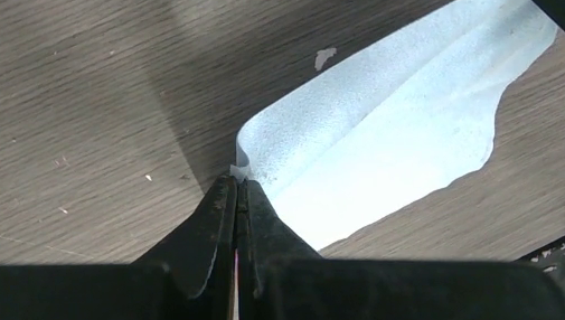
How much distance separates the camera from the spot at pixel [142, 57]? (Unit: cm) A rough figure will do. Roughly 16 centimeters
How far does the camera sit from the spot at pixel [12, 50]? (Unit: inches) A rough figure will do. Roughly 6 inches
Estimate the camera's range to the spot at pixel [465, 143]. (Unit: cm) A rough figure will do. Roughly 24 centimeters
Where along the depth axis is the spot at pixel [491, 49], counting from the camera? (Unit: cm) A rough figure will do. Roughly 17 centimeters
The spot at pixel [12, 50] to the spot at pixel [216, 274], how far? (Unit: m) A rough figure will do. Roughly 0.11 meters
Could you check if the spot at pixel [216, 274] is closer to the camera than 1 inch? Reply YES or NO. NO
